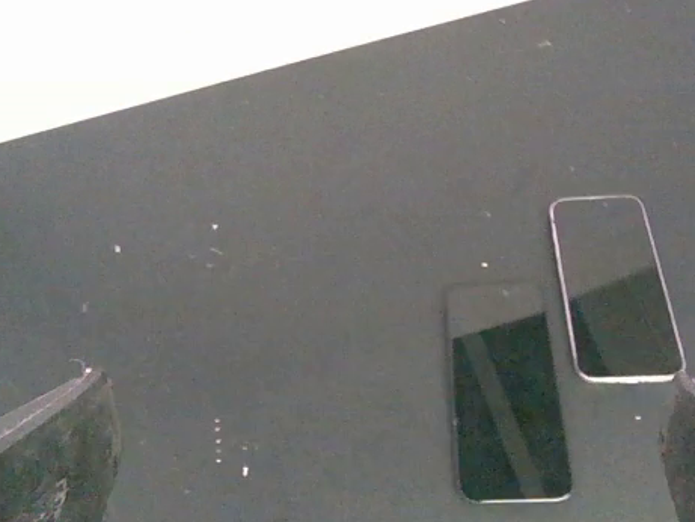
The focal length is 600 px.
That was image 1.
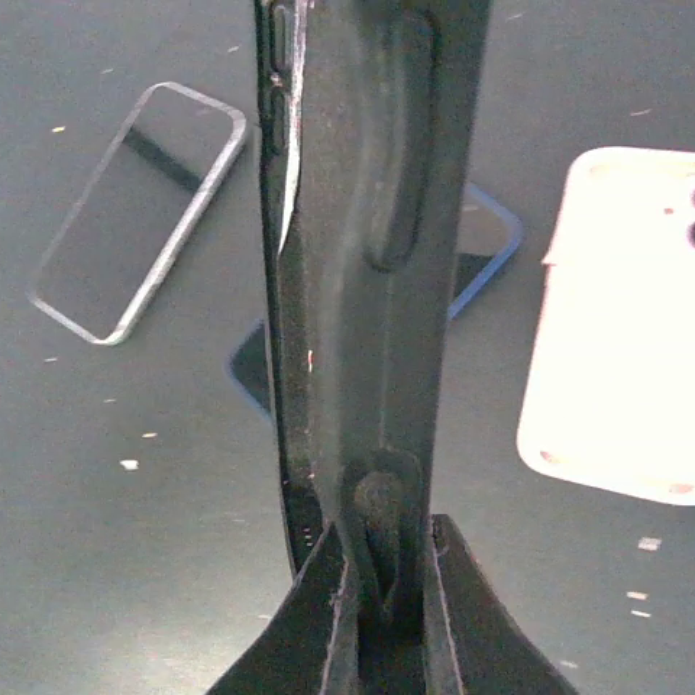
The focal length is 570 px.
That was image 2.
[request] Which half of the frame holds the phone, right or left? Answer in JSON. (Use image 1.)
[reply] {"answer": "right"}
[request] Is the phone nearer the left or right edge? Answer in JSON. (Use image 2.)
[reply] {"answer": "left"}
